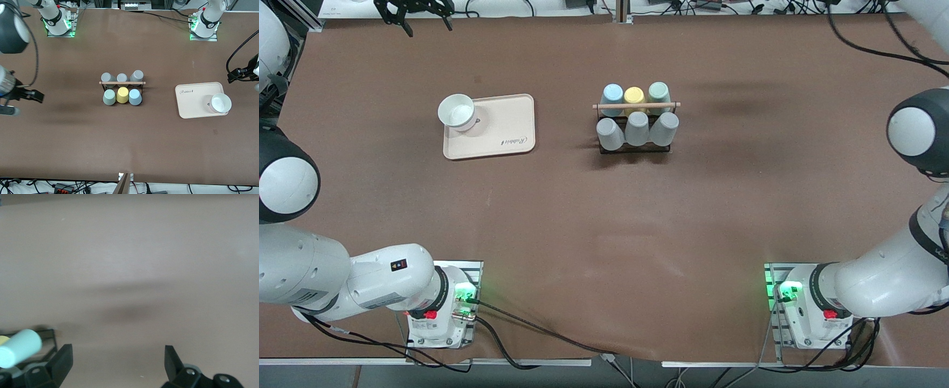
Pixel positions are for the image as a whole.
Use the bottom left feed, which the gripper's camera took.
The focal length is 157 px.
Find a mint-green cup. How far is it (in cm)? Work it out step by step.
Position in the image: (20, 347)
Edges: (11, 337), (24, 360)
Apparent size = √((24 − 11)² + (360 − 337)²) = 26 px
Actual size ≈ 6.8 cm
Depth = focal length × actual size ÷ apparent size = 157 × 6.8 ÷ 26 = 41.1 cm
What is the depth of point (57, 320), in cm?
52.3
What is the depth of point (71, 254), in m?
0.493
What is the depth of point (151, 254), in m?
0.500
